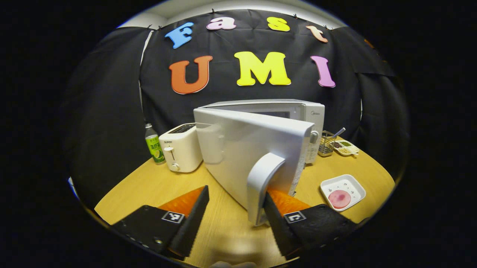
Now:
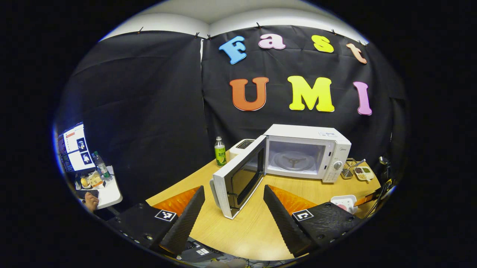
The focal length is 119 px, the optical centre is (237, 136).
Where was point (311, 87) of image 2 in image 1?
[262, 61]
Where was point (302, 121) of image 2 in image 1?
[253, 97]
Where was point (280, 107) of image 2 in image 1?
[226, 85]
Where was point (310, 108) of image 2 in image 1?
[262, 82]
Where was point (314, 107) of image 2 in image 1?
[267, 80]
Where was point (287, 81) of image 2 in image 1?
[233, 57]
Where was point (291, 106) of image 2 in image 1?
[239, 82]
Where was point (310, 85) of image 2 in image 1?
[261, 59]
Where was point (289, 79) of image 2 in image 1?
[236, 55]
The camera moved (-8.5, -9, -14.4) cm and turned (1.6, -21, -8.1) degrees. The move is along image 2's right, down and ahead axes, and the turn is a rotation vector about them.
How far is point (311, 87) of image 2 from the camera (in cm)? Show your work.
Match in image 1: (262, 61)
Lens distortion: too large to triangulate
Depth by eye ~ 66.0 cm
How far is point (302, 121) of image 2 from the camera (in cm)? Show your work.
Match in image 1: (253, 97)
Lens distortion: too large to triangulate
Depth by eye ~ 75.3 cm
